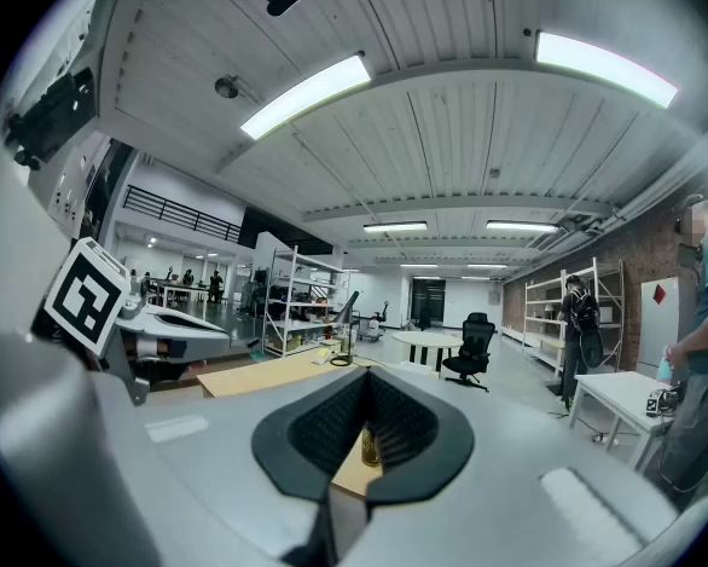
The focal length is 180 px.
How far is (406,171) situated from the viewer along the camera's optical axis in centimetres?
199.2

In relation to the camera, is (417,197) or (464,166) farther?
(417,197)

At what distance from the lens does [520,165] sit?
133.7 cm

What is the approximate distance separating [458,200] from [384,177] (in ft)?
3.65

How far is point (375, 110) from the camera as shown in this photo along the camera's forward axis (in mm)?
1217

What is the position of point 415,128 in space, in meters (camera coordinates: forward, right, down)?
(1.345, 0.547, -1.460)

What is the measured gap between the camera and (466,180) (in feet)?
6.22

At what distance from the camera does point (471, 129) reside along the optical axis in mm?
1174

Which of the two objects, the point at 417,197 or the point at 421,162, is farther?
the point at 417,197

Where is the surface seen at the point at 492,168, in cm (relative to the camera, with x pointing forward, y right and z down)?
(155.6, 157.7, -133.8)

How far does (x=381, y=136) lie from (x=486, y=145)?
1.08 metres

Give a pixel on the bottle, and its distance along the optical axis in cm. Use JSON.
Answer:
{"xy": [370, 446], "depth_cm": 37.0}

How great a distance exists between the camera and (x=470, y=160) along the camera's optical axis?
1551 mm

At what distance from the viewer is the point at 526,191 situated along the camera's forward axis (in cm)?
169.0

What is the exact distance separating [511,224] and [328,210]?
3105mm

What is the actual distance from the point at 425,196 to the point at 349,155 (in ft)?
4.26

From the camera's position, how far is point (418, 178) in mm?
2087
